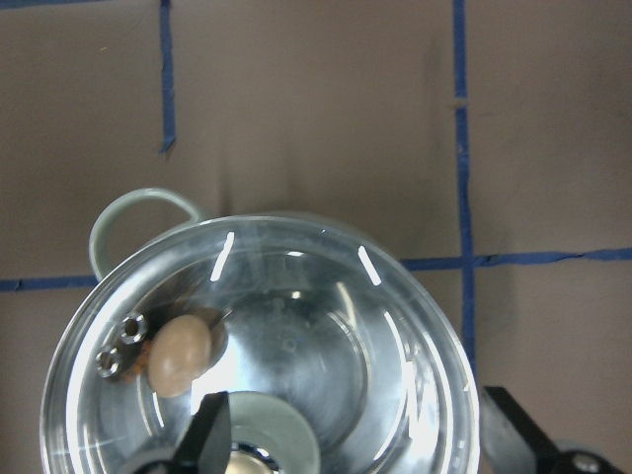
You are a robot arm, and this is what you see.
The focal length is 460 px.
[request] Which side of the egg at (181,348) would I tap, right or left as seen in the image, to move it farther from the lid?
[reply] Right
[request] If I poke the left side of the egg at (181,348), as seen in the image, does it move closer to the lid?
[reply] Yes
